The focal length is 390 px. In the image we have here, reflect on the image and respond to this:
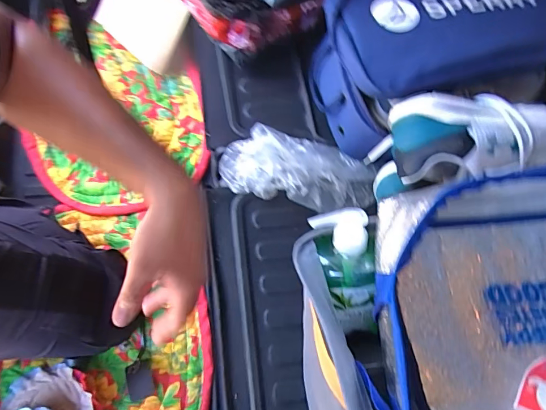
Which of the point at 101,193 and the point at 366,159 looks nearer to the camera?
the point at 366,159

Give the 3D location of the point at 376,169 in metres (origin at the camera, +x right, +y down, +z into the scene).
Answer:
(0.166, -0.058, 0.631)

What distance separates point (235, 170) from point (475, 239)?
0.34 metres

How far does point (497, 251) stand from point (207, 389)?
517 mm

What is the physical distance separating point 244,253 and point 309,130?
22.8 centimetres

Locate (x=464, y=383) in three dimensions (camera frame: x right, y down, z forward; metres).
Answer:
(0.178, 0.166, 0.366)

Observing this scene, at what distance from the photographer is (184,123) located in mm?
828

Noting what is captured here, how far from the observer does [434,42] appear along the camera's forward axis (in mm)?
543

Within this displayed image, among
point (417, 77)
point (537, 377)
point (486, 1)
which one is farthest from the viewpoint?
point (486, 1)

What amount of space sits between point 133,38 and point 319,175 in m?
0.62

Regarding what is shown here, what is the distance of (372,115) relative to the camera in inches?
22.13

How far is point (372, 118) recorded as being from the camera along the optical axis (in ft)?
1.85

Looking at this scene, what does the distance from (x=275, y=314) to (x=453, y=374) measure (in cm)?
26.2

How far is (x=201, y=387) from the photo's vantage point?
68.4 cm

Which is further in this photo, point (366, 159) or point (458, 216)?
point (366, 159)

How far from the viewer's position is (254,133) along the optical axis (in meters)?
0.60

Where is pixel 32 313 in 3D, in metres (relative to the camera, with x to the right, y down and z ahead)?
(-0.325, 0.147, 0.533)

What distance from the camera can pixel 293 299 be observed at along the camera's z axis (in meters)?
0.57

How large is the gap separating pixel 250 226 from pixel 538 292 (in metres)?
0.37

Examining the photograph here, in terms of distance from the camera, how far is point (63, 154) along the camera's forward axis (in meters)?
0.81

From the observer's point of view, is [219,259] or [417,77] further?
[219,259]

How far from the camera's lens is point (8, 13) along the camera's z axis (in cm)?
38.2

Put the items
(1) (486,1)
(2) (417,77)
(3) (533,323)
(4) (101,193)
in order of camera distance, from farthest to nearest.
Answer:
(4) (101,193) > (1) (486,1) > (2) (417,77) > (3) (533,323)
